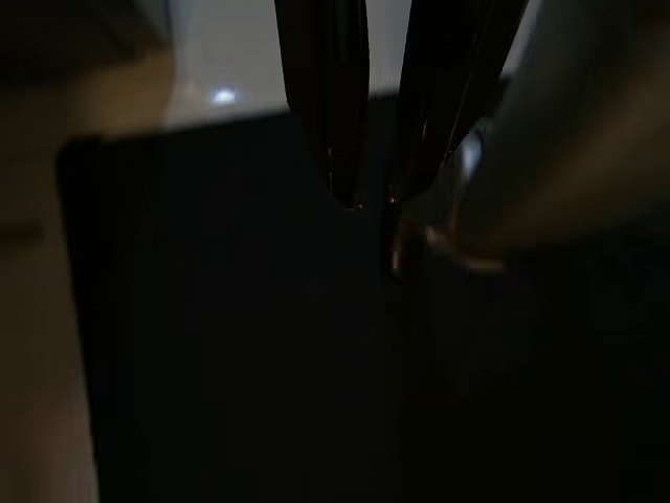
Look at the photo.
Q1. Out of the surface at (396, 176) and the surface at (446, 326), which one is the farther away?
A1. The surface at (446, 326).

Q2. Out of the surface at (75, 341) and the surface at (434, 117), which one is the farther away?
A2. The surface at (75, 341).

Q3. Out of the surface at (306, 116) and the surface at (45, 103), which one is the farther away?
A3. The surface at (45, 103).

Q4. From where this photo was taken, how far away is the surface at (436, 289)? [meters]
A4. 0.590 metres.

